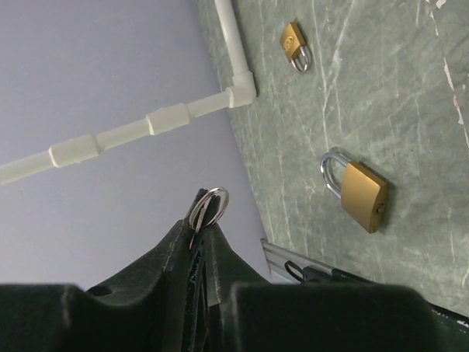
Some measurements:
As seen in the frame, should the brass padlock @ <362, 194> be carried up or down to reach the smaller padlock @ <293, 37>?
up
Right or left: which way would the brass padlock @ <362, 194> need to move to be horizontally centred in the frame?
left
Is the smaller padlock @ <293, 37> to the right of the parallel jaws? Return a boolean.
true
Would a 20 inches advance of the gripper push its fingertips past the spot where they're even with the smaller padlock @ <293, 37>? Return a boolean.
true
